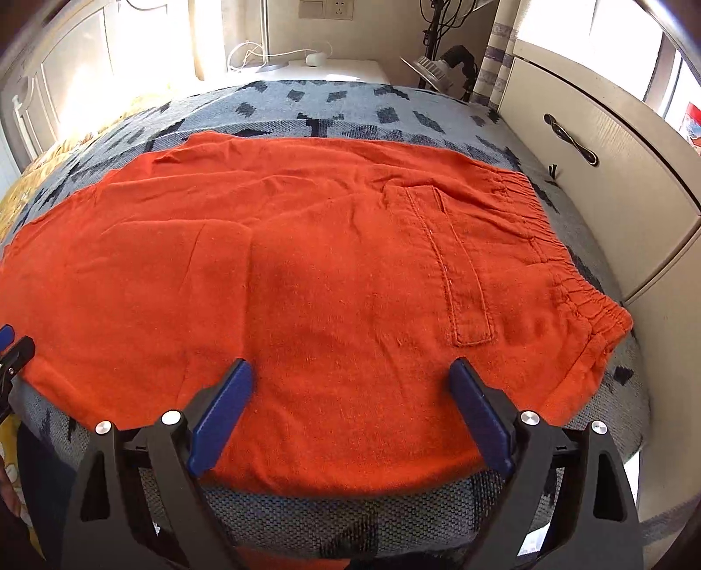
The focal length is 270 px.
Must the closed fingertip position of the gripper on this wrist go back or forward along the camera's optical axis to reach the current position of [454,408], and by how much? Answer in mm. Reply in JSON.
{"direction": "back", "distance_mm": 28}

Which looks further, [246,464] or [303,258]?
[303,258]

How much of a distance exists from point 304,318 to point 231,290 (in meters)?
0.04

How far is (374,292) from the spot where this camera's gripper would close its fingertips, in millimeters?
37

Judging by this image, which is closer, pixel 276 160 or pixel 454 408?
pixel 454 408

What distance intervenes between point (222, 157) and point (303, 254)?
0.470ft

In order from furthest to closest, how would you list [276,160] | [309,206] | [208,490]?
1. [276,160]
2. [309,206]
3. [208,490]

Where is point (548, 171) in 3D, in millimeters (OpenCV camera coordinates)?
(283, -173, 285)

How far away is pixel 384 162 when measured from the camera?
200mm

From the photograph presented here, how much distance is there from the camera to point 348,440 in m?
0.10

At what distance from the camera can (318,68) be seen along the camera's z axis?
1.854ft

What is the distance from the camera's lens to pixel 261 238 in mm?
144

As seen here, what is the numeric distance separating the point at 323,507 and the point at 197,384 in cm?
7.9

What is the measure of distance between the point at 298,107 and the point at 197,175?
0.20m

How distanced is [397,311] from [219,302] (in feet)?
0.29

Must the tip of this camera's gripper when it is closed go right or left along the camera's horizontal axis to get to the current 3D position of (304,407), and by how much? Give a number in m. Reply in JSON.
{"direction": "left", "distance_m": 0.021}

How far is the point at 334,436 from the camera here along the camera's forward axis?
0.10 metres

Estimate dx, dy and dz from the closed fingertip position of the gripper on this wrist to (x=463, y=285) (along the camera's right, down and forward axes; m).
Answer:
(0.058, -0.040, 0.006)

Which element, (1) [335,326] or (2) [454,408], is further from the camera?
(1) [335,326]

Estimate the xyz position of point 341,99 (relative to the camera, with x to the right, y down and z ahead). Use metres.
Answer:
(-0.015, -0.279, 0.323)

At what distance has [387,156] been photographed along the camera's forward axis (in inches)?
8.06

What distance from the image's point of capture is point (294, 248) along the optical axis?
0.464ft

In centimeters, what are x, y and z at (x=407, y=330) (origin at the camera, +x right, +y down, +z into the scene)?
(2.5, 1.8, 12.2)

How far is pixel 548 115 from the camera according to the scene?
0.25 metres

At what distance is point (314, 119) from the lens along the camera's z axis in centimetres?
25.3

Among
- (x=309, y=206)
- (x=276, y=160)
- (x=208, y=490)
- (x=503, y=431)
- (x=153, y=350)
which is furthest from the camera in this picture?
(x=276, y=160)
